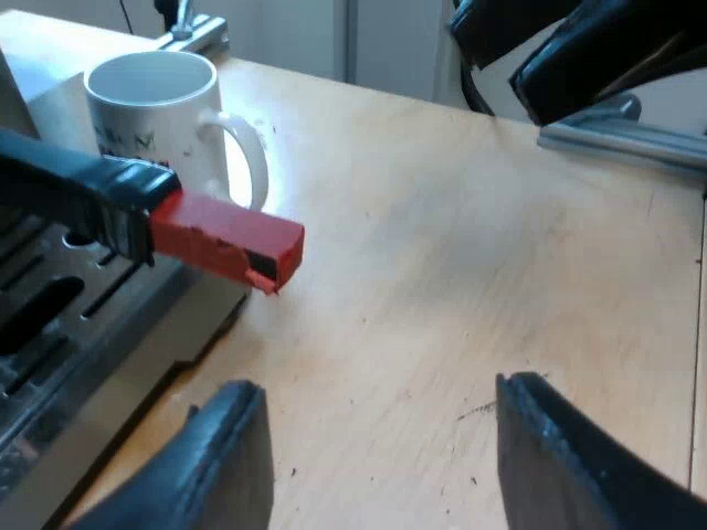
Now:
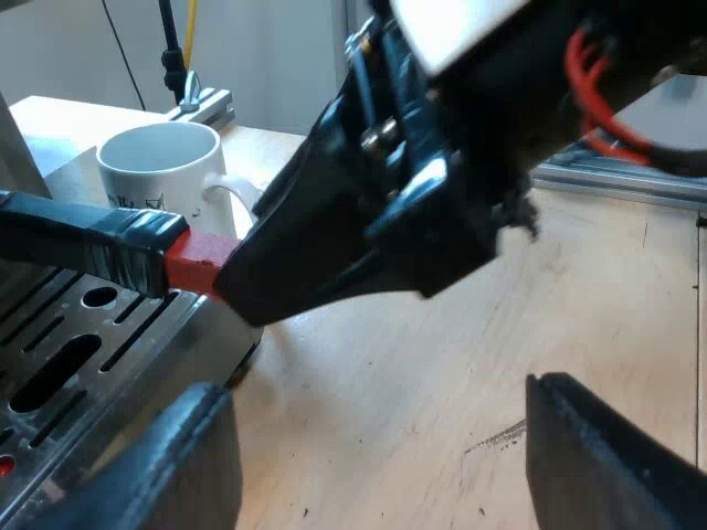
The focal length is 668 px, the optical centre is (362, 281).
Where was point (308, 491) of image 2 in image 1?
[296, 451]
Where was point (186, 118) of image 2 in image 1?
[178, 46]
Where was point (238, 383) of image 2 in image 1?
[226, 333]
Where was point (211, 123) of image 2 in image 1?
[204, 52]
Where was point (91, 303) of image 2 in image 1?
[73, 242]
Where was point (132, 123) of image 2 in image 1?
[121, 48]
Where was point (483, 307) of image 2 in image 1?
[482, 270]
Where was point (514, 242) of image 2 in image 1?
[517, 203]
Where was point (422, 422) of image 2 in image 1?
[415, 386]
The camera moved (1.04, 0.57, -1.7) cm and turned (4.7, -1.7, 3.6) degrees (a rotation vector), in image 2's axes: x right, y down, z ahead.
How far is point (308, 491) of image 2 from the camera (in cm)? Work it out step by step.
Match in image 1: (296, 451)
Lens distortion: small
With the camera's turn undone = (296, 451) rotated by (-4.7, 1.7, -3.6) degrees = (327, 514)
Parallax in y = 514 - 491 = 23 px
Pixels from centre = 514 - 281 = 233 px
Depth = (focal length * move down - pixels from centre * move ahead) / parallax = (668 * 0.57 - 233 * (-1.7)) / 23 = (380.76 - (-396.1)) / 23 = 776.86 / 23 = 33.8 cm
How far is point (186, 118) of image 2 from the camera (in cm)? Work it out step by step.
Match in image 1: (178, 46)
Lens distortion: small
With the camera's turn undone = (178, 46) rotated by (-4.7, 1.7, -3.6) degrees = (191, 118)
Parallax in x = 191 - 186 = 5 px, too small to triangulate
Depth ~ 63.5 cm
